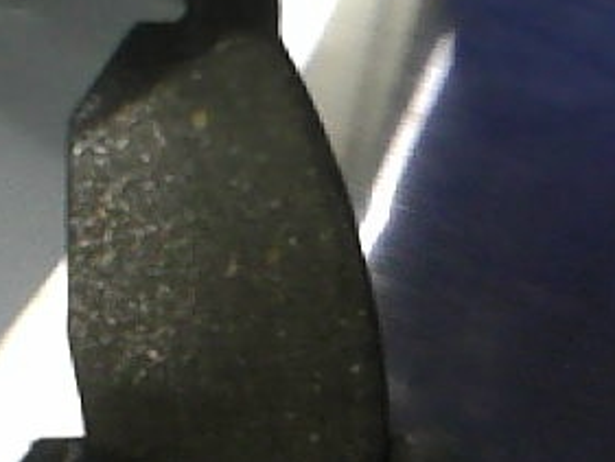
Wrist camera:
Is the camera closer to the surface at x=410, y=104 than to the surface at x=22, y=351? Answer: No
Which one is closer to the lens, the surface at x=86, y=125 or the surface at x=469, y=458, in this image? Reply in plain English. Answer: Looking at the surface at x=86, y=125 and the surface at x=469, y=458, the camera sits closer to the surface at x=86, y=125.
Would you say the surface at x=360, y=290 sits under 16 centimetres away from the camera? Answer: Yes
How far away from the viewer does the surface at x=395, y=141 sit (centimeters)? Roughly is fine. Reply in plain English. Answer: The range from the camera to the surface at x=395, y=141 is 43 centimetres.
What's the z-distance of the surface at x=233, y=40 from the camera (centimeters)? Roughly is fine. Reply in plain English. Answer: Relative to the camera, the surface at x=233, y=40 sits at a depth of 12 centimetres.
